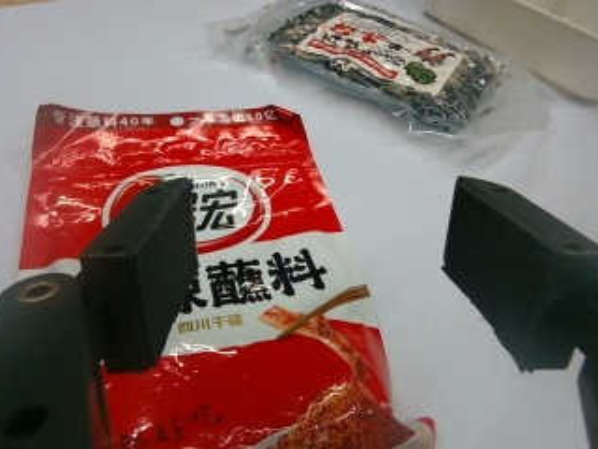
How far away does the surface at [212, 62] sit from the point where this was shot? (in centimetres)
Roughly 32 cm.
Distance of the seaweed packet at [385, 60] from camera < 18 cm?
no
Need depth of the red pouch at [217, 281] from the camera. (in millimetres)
I'd say 183 mm.
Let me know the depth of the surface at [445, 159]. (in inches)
Its depth is about 11 in.
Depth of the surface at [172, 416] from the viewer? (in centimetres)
The camera is 13 cm from the surface at [172, 416].
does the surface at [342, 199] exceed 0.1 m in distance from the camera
yes
